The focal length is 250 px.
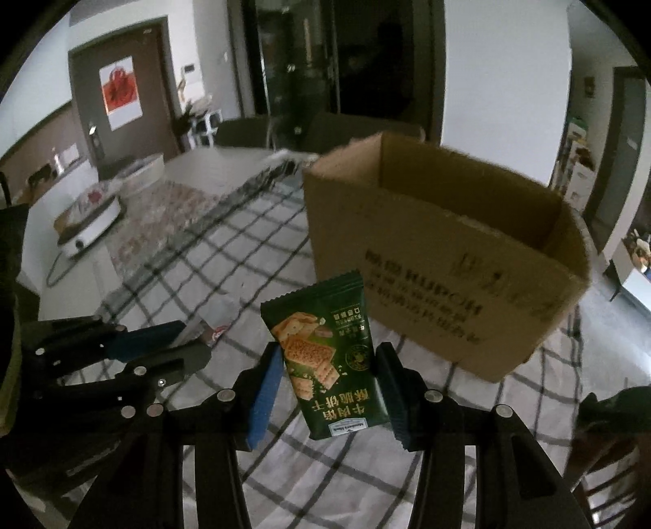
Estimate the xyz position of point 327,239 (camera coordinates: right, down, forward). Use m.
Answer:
(-0.002, -0.037, 0.225)

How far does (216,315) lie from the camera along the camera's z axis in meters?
0.131

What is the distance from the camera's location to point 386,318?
24.4cm

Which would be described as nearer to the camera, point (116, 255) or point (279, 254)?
point (279, 254)

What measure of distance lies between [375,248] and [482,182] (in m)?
0.153

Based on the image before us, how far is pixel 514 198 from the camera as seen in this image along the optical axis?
7.92 inches

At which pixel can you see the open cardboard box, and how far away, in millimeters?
(440, 261), 156 millimeters

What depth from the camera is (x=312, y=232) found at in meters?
0.233

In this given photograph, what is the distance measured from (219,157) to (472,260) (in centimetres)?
89.2

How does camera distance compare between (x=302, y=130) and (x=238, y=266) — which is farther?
(x=302, y=130)

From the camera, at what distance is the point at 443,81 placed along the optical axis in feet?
2.607

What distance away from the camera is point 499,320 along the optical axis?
14.8 cm

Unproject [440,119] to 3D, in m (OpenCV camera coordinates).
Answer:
(0.538, -0.774, 0.943)

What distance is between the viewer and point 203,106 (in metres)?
1.579

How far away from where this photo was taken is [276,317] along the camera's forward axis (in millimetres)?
111

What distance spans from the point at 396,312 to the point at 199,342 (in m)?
0.169

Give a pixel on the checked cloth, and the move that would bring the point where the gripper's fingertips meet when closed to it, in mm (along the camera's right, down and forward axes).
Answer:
[244,285], offset (-109, -30, 181)

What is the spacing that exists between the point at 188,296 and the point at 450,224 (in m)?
0.317

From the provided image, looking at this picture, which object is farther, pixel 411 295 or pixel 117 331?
pixel 411 295
